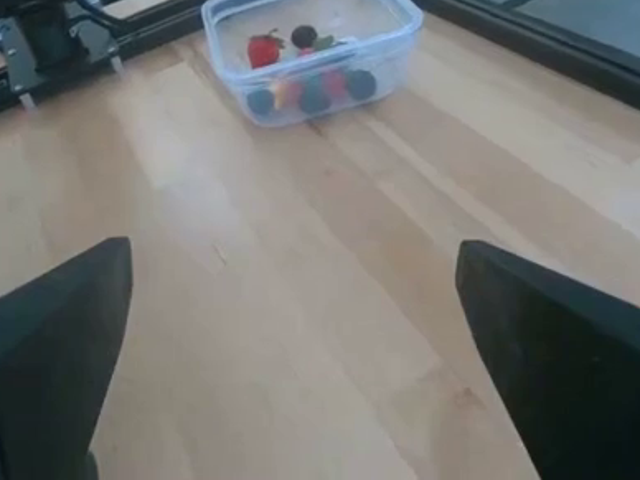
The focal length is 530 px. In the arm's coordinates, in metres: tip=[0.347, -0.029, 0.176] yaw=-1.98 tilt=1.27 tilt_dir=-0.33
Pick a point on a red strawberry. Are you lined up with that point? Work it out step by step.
Red strawberry: pixel (264, 45)
Going straight down, the gripper lands: below the image
Gap right in the image: about -0.032 m
Gap up in the image: about 0.416 m
Image right, in the arm's axes = (cos(yaw), sin(yaw)) = (cos(-1.98), sin(-1.98)) = (-0.398, -0.917)
Image up, in the arm's axes = (-sin(yaw), cos(yaw)) = (0.917, -0.398)
Move = gap right * image right + gap up * image up = -0.032 * (-0.398, -0.917) + 0.416 * (0.917, -0.398) = (0.394, -0.136) m
Target = tip + move = (0.347, -0.029) + (0.394, -0.136) = (0.741, -0.165) m
Length of the move = sqrt(0.394^2 + (-0.136)^2) = 0.417 m
Lined up (within 0.02 m)? 0.417 >= 0.02, so no
